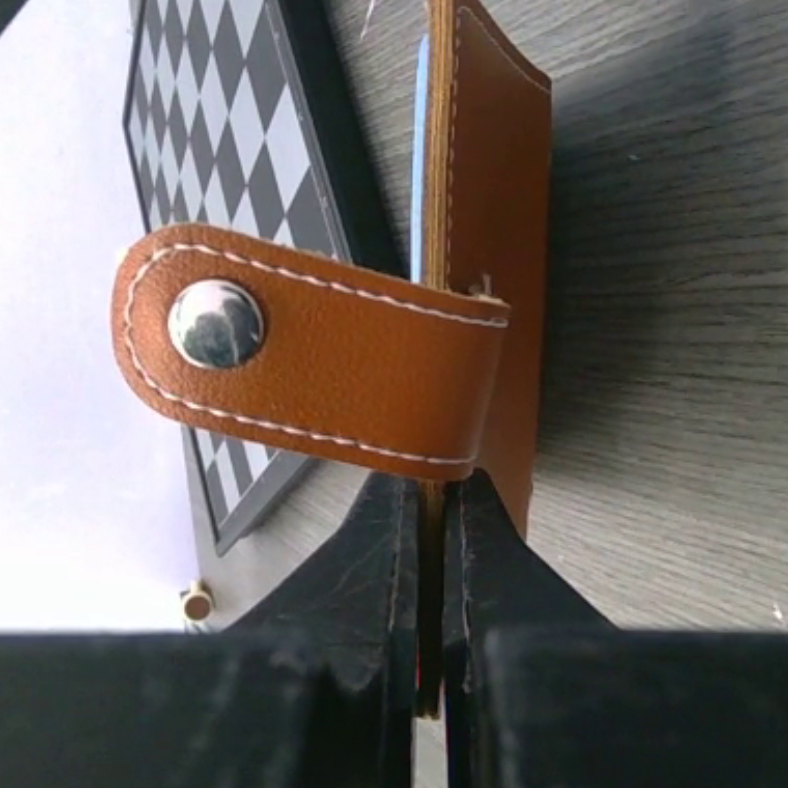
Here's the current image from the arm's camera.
Determine whether the strap at pixel x=361, y=390 is narrower than 0.04 m. (yes/no) Yes
How long do you think the strap at pixel x=361, y=390 is? [meters] ~0.044 m
